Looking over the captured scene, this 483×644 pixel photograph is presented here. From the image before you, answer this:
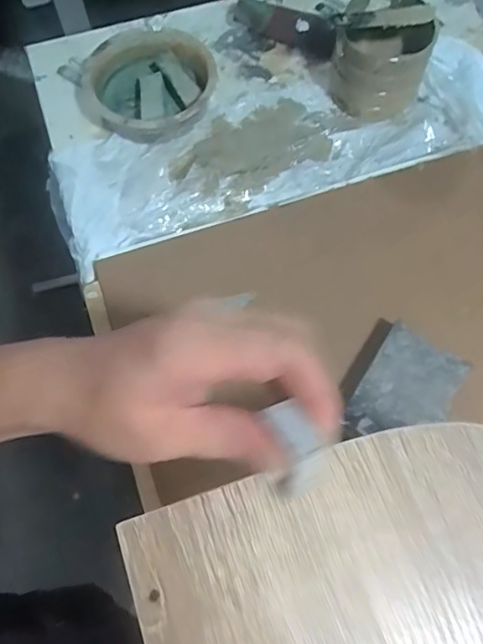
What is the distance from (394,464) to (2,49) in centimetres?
180.0

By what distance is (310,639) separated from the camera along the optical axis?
22.5cm

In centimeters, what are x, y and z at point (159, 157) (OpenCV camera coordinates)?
(-8.0, -16.1, 53.6)

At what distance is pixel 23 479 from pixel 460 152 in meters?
1.14

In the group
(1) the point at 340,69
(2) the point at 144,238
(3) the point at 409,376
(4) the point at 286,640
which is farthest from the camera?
(1) the point at 340,69

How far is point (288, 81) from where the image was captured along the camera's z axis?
578 mm

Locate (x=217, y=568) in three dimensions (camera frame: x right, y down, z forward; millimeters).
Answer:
(-10, 105, 235)

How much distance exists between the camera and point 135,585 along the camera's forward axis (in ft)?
0.77

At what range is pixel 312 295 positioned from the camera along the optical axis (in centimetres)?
46.8

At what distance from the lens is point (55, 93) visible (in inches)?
22.65

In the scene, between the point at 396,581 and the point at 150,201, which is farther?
the point at 150,201

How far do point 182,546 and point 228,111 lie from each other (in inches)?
17.39

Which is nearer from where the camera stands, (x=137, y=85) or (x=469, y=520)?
(x=469, y=520)

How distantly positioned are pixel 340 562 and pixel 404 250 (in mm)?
332

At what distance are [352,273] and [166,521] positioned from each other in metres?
0.31

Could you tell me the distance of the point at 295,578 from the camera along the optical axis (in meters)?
0.23

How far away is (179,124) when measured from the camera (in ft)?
1.72

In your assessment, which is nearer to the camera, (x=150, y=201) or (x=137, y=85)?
(x=150, y=201)

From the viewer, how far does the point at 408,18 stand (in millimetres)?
496

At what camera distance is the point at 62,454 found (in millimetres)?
1275

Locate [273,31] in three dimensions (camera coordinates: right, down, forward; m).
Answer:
(0.035, -0.318, 0.598)

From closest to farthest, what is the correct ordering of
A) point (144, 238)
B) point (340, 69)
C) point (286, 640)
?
point (286, 640), point (144, 238), point (340, 69)

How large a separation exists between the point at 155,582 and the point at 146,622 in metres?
0.01
